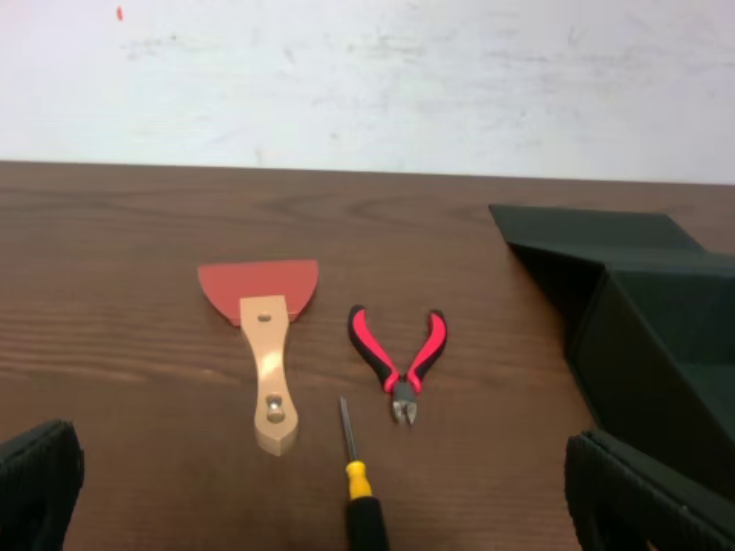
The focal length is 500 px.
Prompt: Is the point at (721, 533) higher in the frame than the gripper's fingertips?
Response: No

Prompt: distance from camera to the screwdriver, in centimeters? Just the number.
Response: 24.0

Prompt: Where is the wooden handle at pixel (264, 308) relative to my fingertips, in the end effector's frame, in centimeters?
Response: 4.6 left, 11.0 down, 24.8 forward

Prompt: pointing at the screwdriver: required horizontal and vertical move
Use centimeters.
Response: 1.9 right, 13.9 down

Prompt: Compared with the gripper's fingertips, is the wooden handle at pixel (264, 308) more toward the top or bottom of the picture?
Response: Top

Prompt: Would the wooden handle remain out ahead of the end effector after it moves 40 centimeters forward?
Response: No

